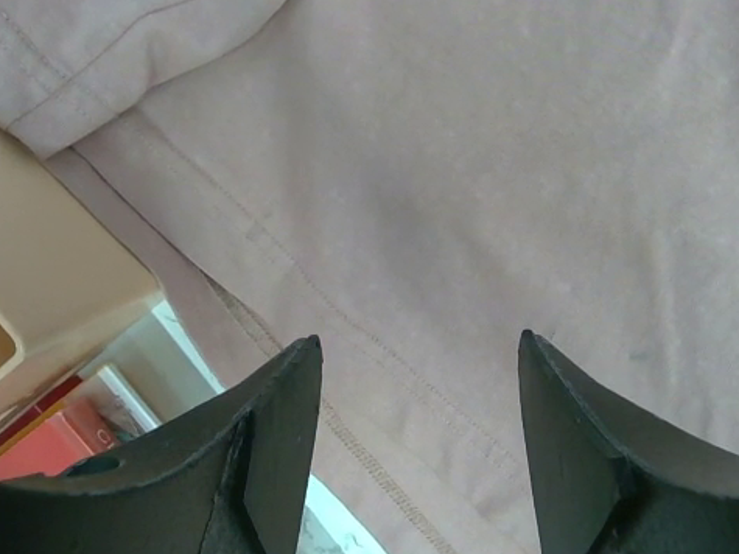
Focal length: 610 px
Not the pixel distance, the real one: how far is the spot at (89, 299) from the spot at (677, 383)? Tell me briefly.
Best guess: 0.191 m.
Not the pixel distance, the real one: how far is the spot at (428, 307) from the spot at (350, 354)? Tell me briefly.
Best guess: 0.036 m.
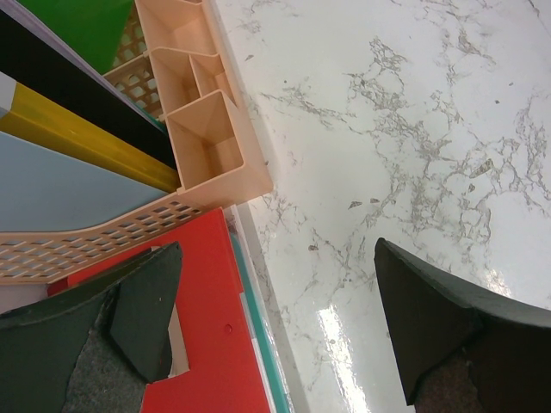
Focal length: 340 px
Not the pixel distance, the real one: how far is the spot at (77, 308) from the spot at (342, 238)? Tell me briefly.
Best guess: 0.292 m.
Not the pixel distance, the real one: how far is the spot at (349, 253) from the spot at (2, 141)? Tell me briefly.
Best guess: 0.286 m.
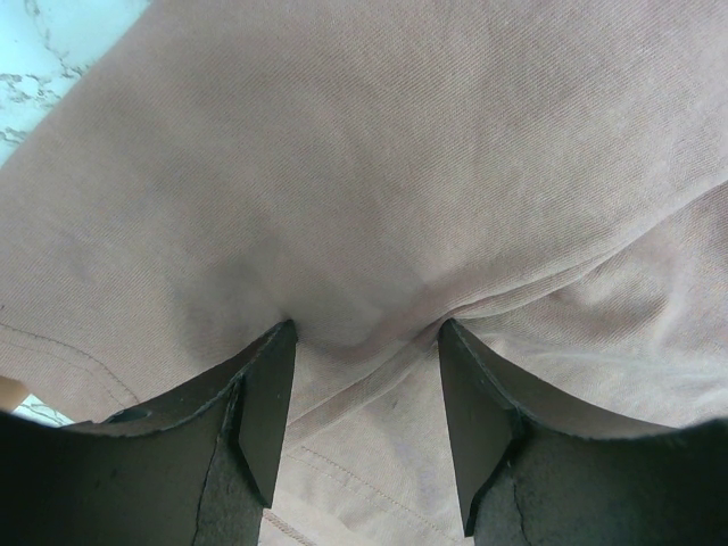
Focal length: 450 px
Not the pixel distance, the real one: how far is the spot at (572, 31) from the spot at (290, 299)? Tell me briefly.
Best guess: 0.105 m.
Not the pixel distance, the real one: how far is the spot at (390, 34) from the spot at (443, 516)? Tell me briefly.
Best guess: 0.189 m.
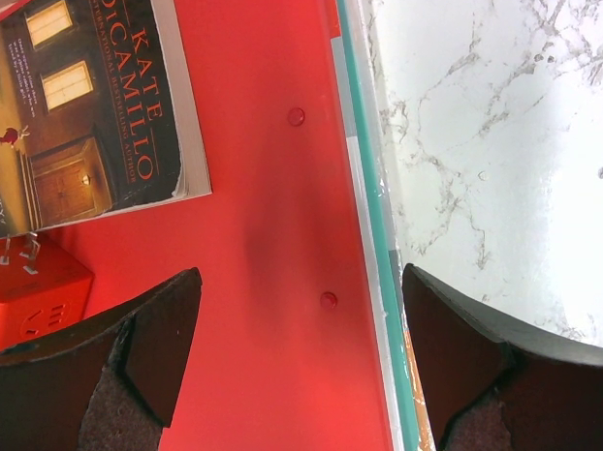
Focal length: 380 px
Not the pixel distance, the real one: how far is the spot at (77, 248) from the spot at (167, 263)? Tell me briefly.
Best guess: 0.083 m.
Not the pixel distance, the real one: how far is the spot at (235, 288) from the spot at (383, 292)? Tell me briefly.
Best guess: 0.079 m.
